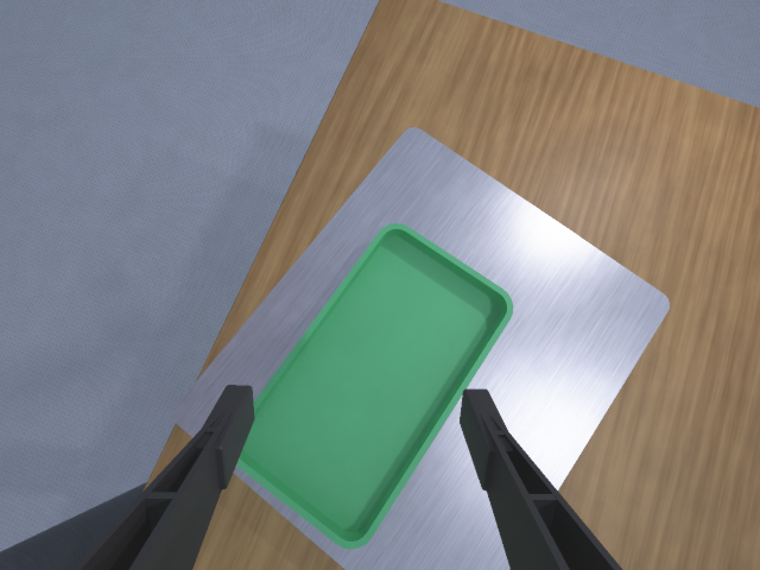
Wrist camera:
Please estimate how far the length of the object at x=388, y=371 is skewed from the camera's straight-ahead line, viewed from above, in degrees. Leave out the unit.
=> 33
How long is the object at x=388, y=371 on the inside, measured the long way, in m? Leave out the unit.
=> 0.246
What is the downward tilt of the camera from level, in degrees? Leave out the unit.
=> 78
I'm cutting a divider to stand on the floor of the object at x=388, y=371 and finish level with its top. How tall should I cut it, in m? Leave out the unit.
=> 0.020
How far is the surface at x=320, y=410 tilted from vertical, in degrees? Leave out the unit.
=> 90
